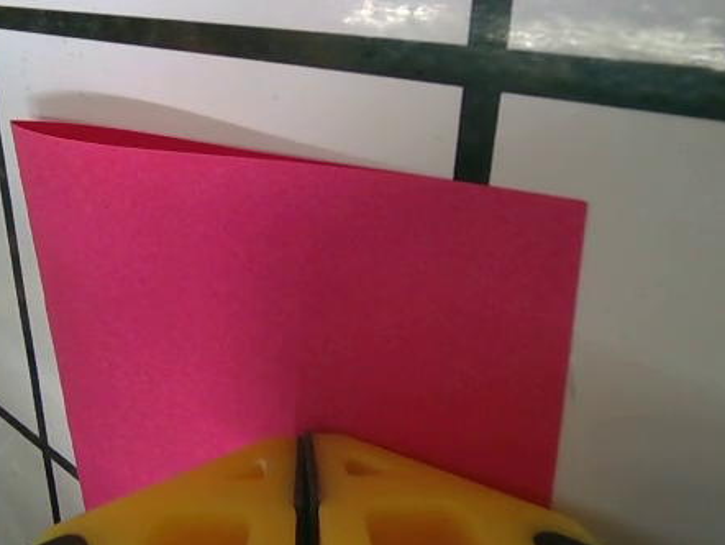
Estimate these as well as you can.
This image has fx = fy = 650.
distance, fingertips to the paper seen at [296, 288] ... 3 cm
